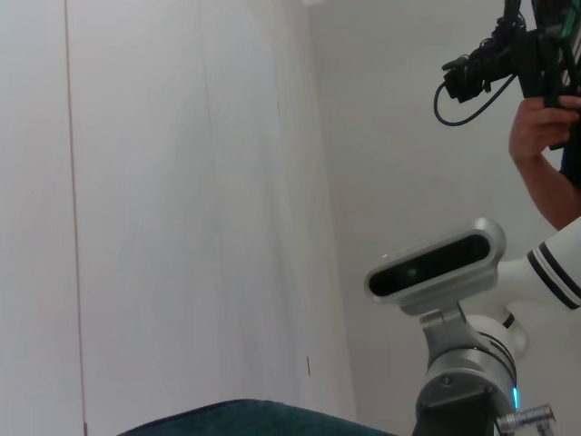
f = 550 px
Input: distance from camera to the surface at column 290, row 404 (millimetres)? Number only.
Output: 1155
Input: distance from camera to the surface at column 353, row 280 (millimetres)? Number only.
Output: 1674
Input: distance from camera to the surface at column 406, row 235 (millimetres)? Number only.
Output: 1645
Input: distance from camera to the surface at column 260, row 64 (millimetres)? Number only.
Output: 1321
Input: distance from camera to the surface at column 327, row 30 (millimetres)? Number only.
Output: 1808
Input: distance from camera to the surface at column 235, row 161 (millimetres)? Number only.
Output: 1088
